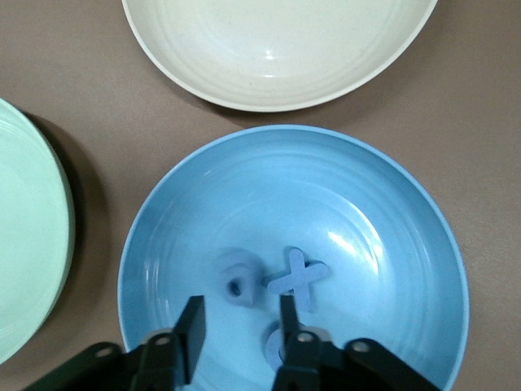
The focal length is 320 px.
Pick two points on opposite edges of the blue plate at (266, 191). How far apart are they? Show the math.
Actual span ≈ 18.6 cm
Edge pixels: (122, 258), (460, 256)
Span in the image = sqrt((460 - 122)^2 + (258 - 256)^2) = 338 px
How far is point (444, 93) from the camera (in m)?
0.192
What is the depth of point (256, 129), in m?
0.176
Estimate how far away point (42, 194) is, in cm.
21.4
